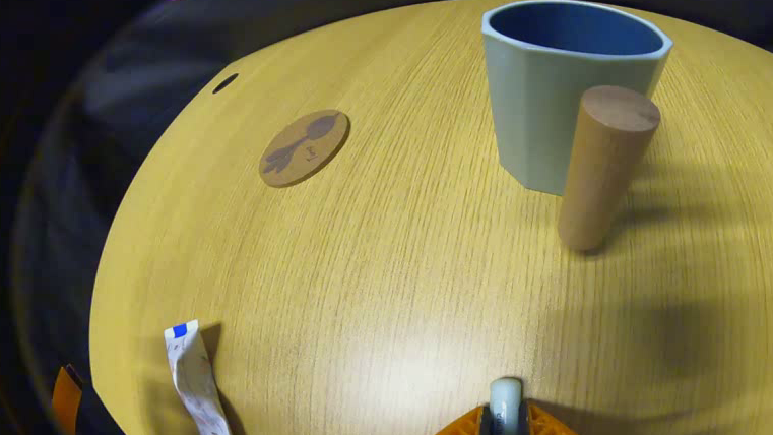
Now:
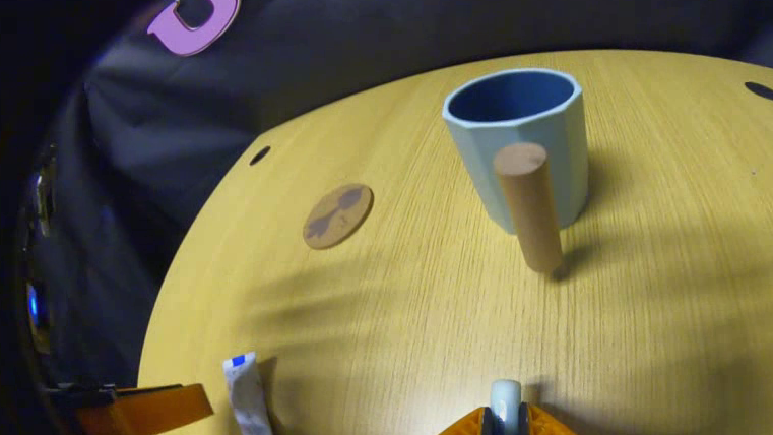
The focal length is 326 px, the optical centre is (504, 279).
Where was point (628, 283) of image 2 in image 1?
[663, 269]
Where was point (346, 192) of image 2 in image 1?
[317, 120]
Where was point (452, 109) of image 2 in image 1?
[495, 26]
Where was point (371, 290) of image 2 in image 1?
[342, 242]
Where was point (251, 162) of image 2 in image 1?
[214, 90]
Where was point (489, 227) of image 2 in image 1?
[500, 176]
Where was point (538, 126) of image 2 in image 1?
[623, 68]
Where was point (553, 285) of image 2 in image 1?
[579, 260]
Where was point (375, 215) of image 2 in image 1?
[351, 148]
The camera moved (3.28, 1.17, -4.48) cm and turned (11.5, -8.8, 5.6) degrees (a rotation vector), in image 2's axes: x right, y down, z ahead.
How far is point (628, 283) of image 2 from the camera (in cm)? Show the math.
Same point in image 1: (663, 269)
Lens distortion: too large to triangulate
Depth ≈ 18.8 cm
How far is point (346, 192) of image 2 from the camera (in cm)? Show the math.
Same point in image 1: (317, 120)
Lens distortion: too large to triangulate
Depth ≈ 30.5 cm
